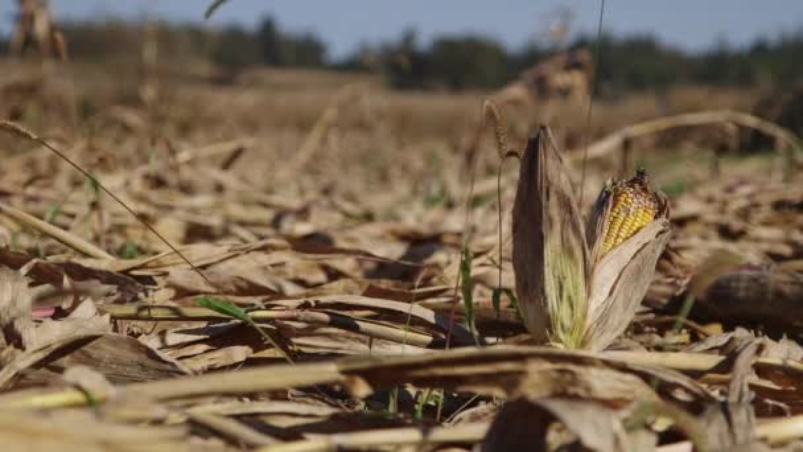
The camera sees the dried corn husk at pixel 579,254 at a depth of 101.7 cm.
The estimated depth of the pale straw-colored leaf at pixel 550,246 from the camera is 101.3 cm.
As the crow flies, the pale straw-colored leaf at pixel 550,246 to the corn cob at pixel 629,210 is 12.1 cm.
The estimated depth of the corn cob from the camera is 109.4 cm.
